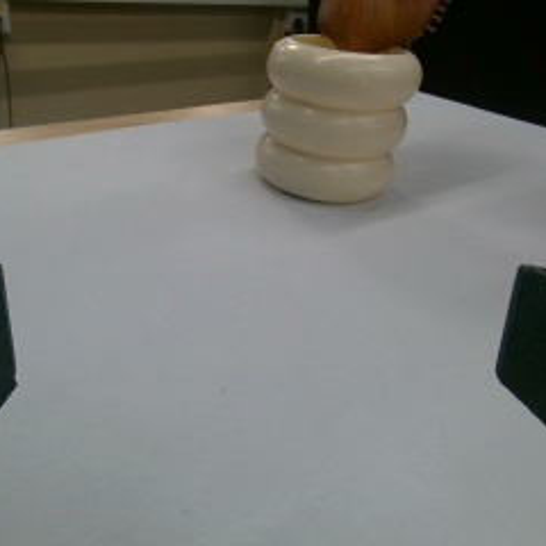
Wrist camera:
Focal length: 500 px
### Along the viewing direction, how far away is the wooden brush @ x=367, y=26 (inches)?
12.8 in

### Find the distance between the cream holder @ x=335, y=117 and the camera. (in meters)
0.320 m

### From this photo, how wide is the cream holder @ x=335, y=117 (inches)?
3.8 in

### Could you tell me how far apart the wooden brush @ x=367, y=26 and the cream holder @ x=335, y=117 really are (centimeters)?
6.8 cm

